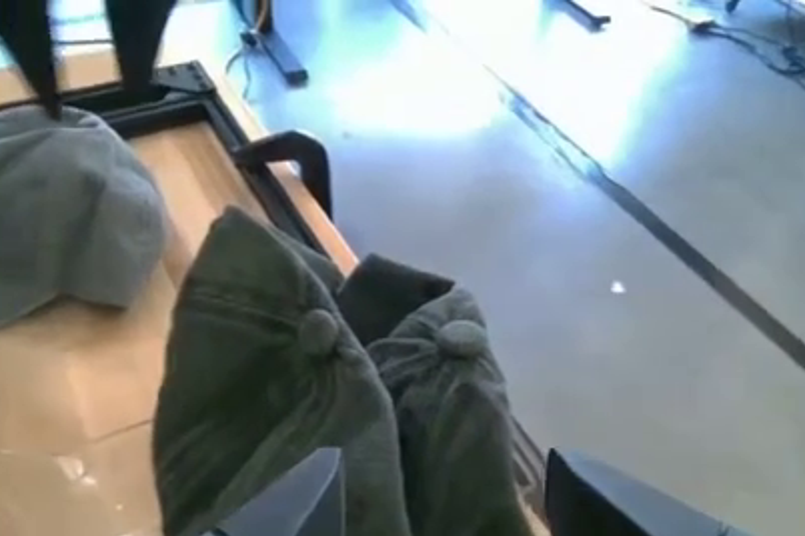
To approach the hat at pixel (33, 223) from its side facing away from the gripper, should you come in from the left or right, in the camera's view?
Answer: left
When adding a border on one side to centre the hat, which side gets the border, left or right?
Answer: left
